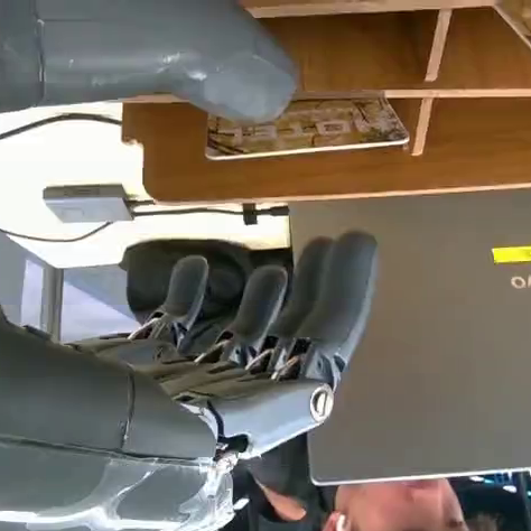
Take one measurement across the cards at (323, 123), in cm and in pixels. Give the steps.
True size ≈ 5.6 cm
Endpoints: (206, 133), (399, 117)
Size in the image = √((399 - 206)² + (133 - 117)²) = 194 px
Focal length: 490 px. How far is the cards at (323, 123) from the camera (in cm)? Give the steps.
Distance from the camera = focal length · true size / size in the image = 490 · 5.6 / 194 = 14.1 cm
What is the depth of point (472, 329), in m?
0.330
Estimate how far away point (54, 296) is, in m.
1.978
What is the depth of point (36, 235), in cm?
52.4
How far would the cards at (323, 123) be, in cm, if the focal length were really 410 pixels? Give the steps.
Distance from the camera = focal length · true size / size in the image = 410 · 5.6 / 194 = 11.8 cm
